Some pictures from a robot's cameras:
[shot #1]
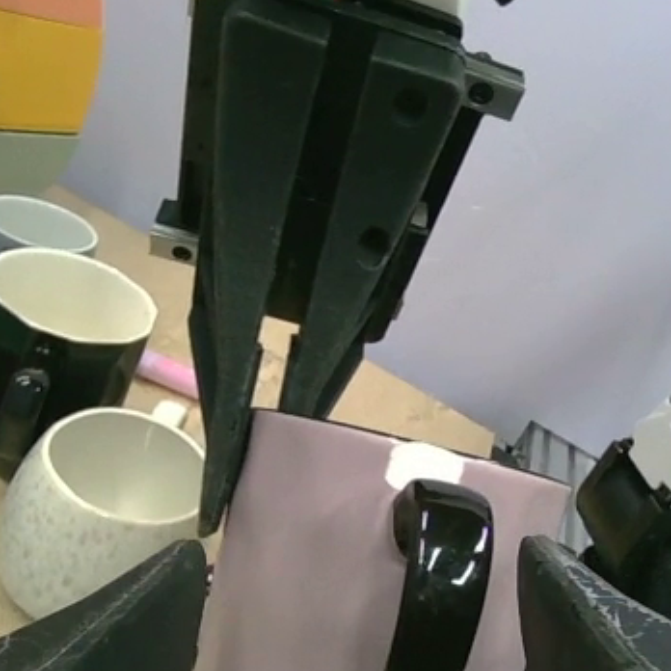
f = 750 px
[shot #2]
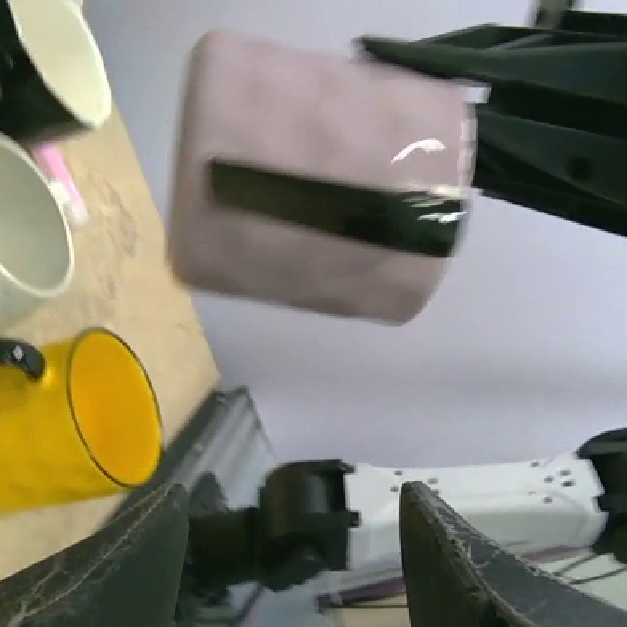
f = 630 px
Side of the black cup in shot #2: left.
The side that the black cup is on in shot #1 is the left.
